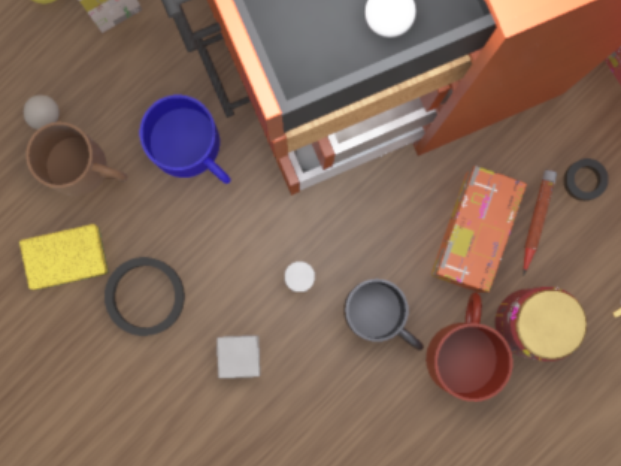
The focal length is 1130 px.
As far as I can tell, pixel (253, 58) is 0.81 meters from the camera.
As far as I can tell, the ball located at (41, 111) is 1.36 meters from the camera.
The jar located at (542, 323) has a depth from the camera of 1.26 meters.
From the viewpoint of this photo, the mug located at (378, 312) is 1.38 meters away.
The camera depth at pixel (38, 163) is 1.34 meters.
The camera depth at pixel (214, 39) is 1.34 meters.
